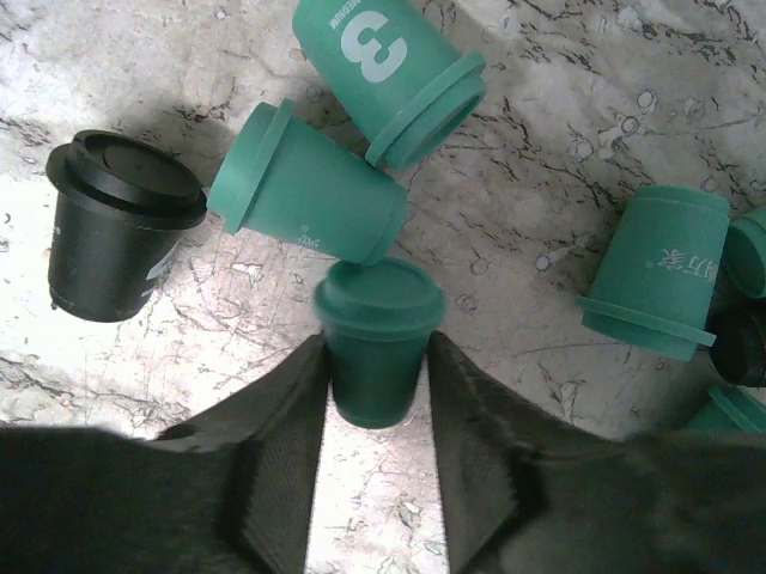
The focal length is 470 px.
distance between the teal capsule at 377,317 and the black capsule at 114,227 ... 65 mm
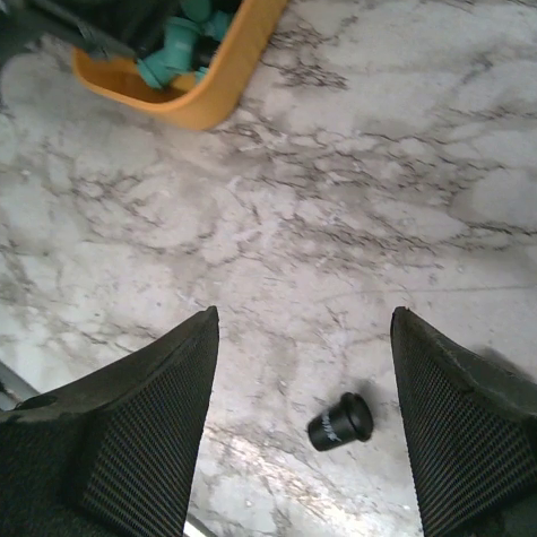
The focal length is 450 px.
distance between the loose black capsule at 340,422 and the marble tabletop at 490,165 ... 227 mm
